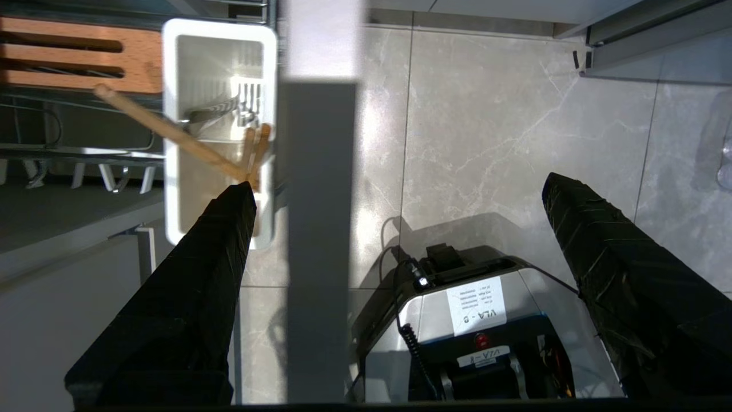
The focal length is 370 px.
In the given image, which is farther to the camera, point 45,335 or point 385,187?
point 385,187

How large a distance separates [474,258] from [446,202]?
151mm

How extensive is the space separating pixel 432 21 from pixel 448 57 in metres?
0.083

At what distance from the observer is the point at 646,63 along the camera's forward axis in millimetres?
698

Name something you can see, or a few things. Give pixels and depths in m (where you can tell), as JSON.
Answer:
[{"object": "white cup", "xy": [217, 131]}, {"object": "chopsticks", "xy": [172, 134]}, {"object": "grey spoon", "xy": [215, 109]}, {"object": "grey floor tiles", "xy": [485, 126], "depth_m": 0.840}, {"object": "bamboo strip", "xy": [74, 57]}]

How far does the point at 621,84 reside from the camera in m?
0.842

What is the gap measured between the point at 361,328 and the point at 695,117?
960 millimetres

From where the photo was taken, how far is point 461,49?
80.3cm

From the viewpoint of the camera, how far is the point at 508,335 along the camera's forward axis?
2.213 ft

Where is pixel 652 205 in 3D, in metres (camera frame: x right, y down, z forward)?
(0.721, -0.019, 0.906)

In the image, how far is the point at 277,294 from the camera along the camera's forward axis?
2.934 ft

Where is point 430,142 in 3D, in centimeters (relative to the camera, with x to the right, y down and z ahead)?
(15.3, -15.9, 84.2)

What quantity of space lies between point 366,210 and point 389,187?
75 millimetres

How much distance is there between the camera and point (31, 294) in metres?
0.276

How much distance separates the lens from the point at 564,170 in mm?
884

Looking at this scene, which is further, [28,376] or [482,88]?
[482,88]

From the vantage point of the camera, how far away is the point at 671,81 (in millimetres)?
849
